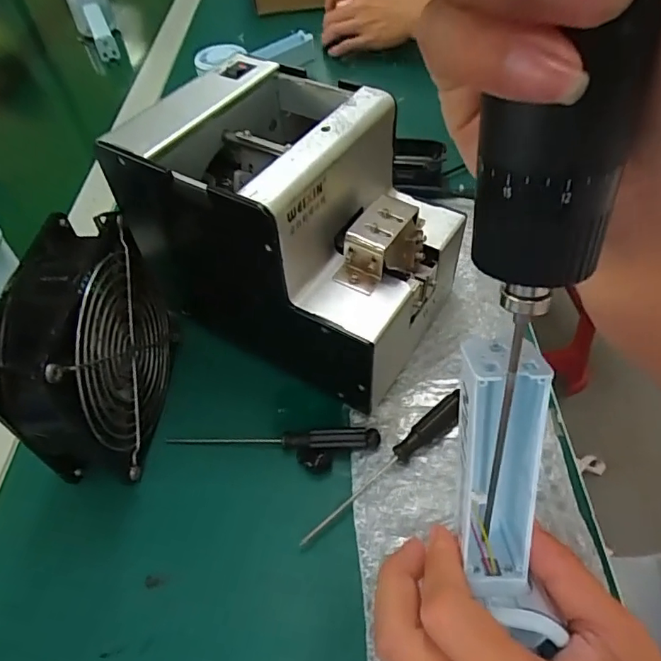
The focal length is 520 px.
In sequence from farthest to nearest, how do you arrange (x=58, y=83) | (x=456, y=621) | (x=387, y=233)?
(x=58, y=83) > (x=387, y=233) > (x=456, y=621)

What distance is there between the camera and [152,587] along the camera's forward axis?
274 mm

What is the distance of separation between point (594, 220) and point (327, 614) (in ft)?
0.755

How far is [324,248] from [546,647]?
0.225 metres

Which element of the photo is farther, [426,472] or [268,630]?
[426,472]

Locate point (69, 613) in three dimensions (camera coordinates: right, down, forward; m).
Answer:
(-0.136, 0.147, 0.268)

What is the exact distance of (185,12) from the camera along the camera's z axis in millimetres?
1090

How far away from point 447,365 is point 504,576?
16.1 centimetres

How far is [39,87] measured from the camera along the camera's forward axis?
1.271m

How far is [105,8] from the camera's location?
762mm

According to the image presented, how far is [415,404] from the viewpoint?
1.092 feet

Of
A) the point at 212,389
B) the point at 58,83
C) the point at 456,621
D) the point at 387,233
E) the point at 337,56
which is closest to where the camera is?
the point at 456,621

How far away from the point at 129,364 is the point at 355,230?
15.1 centimetres

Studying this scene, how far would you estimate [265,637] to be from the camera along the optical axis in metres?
0.258

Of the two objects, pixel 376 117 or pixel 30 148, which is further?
pixel 30 148

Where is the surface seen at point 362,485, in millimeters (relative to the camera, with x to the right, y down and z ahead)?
(19, 89, 299)

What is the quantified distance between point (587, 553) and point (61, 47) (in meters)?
1.662

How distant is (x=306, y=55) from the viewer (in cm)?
62.6

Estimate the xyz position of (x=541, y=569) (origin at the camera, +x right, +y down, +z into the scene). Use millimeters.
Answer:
(85, 96, 208)

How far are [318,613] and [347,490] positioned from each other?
66 mm

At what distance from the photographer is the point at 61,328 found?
0.237 meters

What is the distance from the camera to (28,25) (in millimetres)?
1160
